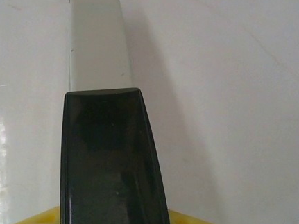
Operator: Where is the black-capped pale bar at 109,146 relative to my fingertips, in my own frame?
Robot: 3 millimetres left, then 31 millimetres up, then 2 millimetres back.
